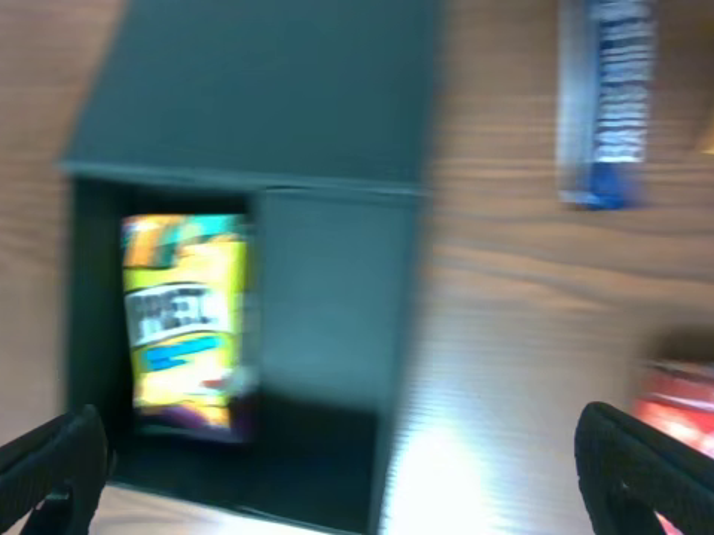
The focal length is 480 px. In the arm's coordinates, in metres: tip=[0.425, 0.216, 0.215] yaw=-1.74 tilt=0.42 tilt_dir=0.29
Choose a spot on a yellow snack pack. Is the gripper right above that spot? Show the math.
Yellow snack pack: pixel (183, 250)
Spot straight below the gripper: (401, 299)
Error right in the picture ≈ -0.136 m
Error up in the picture ≈ 0.032 m
Picture right, in the arm's axes = (cos(yaw), sin(yaw)) = (cos(-1.74), sin(-1.74)) = (-0.168, -0.986)
Picture up, in the arm's axes = (-sin(yaw), cos(yaw)) = (0.986, -0.168)
Move = error right × picture right + error up × picture up = -0.136 × (-0.168, -0.986) + 0.032 × (0.986, -0.168) = (0.054, 0.129) m
Target = tip + move = (0.425, 0.216) + (0.054, 0.129) = (0.479, 0.345) m
Distance to move = √(0.054² + 0.129²) = 0.140 m
Lined up (within 0.02 m)? 0.140 ≥ 0.02, so no
